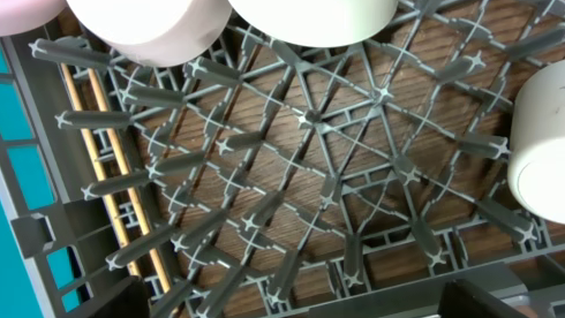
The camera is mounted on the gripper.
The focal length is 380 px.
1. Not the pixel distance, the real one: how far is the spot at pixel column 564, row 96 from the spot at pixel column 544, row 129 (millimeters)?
Roughly 29 mm in a straight line.
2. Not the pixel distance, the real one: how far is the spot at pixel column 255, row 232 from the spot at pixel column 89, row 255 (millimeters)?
Roughly 142 mm in a straight line.
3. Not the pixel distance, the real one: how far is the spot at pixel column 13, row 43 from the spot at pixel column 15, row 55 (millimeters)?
Roughly 10 mm in a straight line.
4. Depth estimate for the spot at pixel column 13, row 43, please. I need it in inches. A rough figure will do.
It's roughly 12 in from the lens.
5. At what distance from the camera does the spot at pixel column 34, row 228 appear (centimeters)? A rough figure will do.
Roughly 28 cm from the viewpoint.
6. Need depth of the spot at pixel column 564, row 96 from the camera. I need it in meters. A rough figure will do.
Estimated at 0.20 m.
